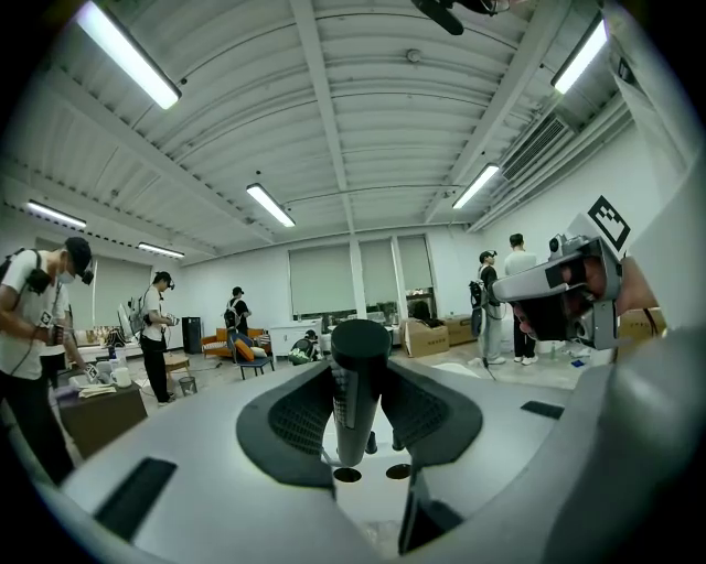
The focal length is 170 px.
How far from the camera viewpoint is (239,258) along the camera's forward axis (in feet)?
12.462

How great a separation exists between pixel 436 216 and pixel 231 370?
525.7 cm

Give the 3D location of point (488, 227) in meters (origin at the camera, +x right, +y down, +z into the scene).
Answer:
(3.243, -1.290, 3.317)

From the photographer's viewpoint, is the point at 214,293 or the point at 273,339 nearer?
the point at 273,339

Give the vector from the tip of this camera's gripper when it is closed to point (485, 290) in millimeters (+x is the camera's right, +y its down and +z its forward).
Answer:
(1911, 94, 1959)

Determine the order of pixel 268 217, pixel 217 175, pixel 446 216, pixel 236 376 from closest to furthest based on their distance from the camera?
pixel 217 175, pixel 236 376, pixel 268 217, pixel 446 216

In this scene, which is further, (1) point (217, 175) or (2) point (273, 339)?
(2) point (273, 339)

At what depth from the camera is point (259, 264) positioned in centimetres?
376.4

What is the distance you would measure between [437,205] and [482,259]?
49.91 inches

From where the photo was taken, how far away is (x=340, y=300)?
3695 mm

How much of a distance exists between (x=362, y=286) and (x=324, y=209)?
1770 mm

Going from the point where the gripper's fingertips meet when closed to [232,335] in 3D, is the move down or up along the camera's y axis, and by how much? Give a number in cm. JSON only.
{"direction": "down", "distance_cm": 70.3}

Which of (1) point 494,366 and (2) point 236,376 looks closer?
(1) point 494,366

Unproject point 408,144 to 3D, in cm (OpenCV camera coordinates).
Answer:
(63.5, -160.2, 159.0)

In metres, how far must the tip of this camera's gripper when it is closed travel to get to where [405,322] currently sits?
3.018

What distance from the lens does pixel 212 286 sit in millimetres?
3705

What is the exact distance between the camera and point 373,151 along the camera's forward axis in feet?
5.543

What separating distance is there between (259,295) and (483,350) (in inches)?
180.38

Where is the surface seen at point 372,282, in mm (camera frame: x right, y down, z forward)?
(395, 51, 3727)

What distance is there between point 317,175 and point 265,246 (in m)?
2.372

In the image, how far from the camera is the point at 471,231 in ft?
11.775

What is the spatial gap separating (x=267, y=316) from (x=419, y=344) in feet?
10.889

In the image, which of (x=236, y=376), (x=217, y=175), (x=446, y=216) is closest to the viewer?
(x=217, y=175)

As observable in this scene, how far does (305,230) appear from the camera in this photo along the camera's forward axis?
3.581 meters

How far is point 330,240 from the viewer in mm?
3771

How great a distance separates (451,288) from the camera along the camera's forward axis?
11.397ft

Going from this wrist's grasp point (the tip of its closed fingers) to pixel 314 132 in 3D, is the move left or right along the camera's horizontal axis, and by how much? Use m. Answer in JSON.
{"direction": "left", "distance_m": 0.413}
